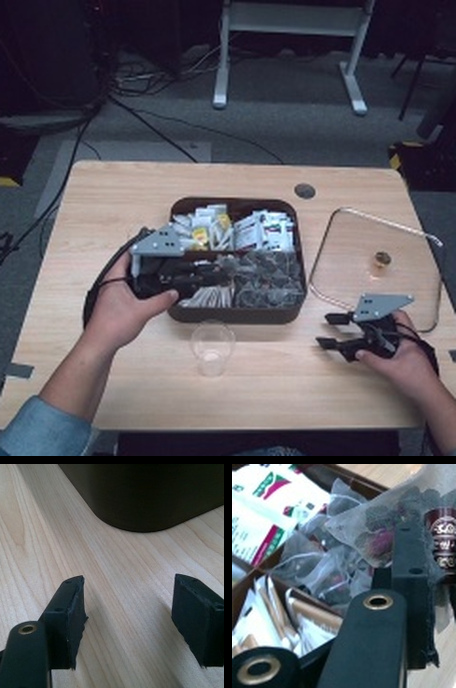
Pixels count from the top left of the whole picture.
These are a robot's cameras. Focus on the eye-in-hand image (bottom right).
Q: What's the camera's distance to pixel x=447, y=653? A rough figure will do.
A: Roughly 27 centimetres.
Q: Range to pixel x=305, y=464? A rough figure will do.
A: 34 centimetres, roughly.
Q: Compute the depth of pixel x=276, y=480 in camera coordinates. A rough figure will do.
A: Roughly 33 centimetres.
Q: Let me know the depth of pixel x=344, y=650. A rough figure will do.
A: 7 centimetres.
